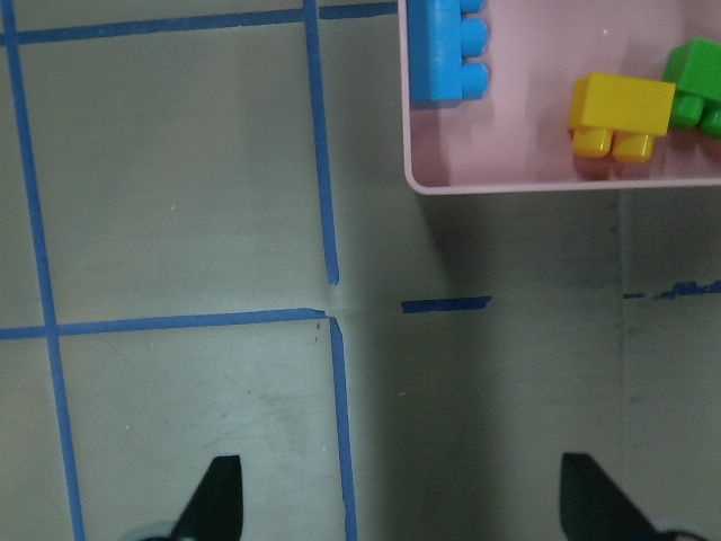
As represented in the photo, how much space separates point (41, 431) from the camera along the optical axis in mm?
451

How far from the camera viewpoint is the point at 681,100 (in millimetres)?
388

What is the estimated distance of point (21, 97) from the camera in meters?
0.422

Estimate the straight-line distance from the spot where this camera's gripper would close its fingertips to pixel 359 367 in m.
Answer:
0.282

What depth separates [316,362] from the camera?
17.37 inches

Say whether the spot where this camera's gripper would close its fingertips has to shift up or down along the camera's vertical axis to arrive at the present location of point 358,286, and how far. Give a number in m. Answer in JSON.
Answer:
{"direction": "up", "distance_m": 0.046}

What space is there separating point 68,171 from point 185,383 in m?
0.200

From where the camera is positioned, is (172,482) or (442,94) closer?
(442,94)

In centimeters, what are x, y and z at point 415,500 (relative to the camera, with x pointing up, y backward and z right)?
(-19.8, -45.3, 4.5)

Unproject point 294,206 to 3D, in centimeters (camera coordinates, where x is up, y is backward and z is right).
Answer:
(5.4, -42.8, -5.6)

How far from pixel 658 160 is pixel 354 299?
0.885ft

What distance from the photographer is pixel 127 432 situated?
0.450m

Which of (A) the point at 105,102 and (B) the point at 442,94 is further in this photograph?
(A) the point at 105,102

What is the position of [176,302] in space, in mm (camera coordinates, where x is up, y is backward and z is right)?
(-25, -438, -157)

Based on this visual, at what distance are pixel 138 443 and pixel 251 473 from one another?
102mm

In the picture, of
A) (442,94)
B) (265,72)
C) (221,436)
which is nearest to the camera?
(442,94)

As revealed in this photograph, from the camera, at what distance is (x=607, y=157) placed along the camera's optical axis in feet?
1.378

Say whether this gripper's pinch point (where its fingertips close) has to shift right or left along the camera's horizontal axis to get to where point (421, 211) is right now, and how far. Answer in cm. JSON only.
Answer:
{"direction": "right", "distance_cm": 3.5}

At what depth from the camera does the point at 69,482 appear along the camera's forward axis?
45.6 centimetres

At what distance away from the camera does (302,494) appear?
45.4 centimetres

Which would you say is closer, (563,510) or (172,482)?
(563,510)

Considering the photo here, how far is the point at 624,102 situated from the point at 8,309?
519 mm

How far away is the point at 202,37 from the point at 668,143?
382 mm

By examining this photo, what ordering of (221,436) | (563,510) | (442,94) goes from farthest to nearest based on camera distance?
1. (221,436)
2. (442,94)
3. (563,510)

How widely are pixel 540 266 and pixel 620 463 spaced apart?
185 millimetres

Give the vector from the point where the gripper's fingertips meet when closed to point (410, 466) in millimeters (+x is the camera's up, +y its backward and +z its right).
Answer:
(-109, -289, 28)

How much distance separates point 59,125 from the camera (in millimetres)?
424
